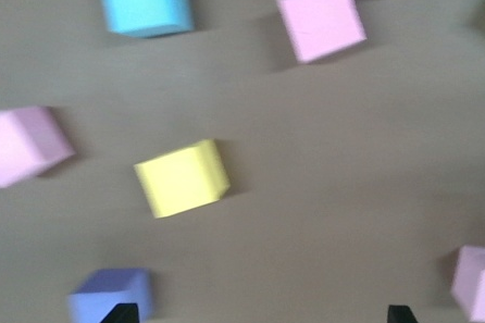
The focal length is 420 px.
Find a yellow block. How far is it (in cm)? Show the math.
Location: (185, 179)
Opposite edges: (173, 151), (193, 207)
Apparent size = √((193 − 173)² + (207 − 151)²) = 59 px
True size ≈ 6.1 cm
Depth = focal length × true size ÷ apparent size = 420 × 6.1 ÷ 59 = 43.4 cm
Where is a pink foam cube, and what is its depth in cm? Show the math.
Location: (321, 16)
Opposite edges: (288, 31), (355, 7)
Apparent size = √((355 − 288)² + (31 − 7)²) = 71 px
True size ≈ 6.5 cm
Depth = focal length × true size ÷ apparent size = 420 × 6.5 ÷ 71 = 38.5 cm
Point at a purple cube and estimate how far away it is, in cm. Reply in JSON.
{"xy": [108, 288], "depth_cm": 47.0}
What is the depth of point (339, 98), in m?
0.466
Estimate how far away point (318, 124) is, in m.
0.472
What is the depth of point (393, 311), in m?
0.142
